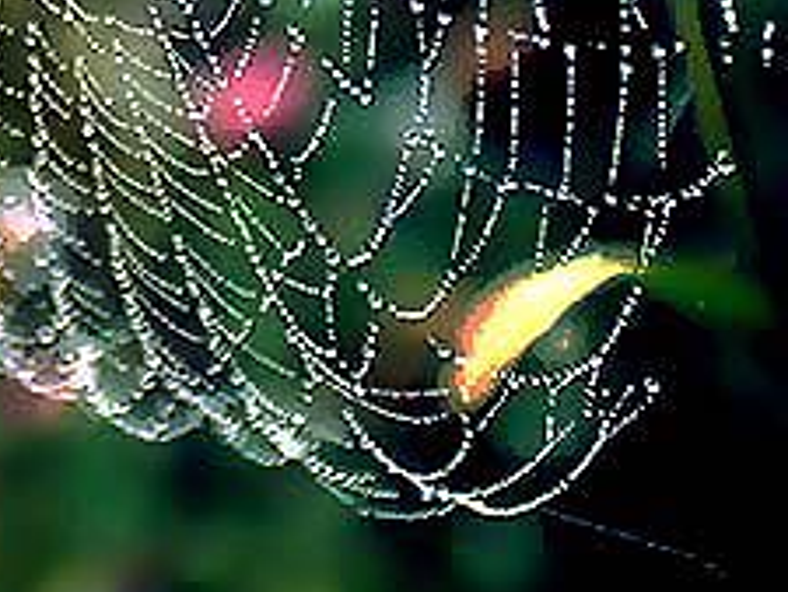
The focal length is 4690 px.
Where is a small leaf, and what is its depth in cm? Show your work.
Location: (523, 320)
Opposite edges: (453, 376), (607, 253)
Size in pixels = sqrt((607 - 453)^2 + (376 - 253)^2) = 197 px
Actual size: about 3.0 cm
Distance from the camera = focal length * actual size / size in pixels = 4690 * 3.0 / 197 = 71.4 cm
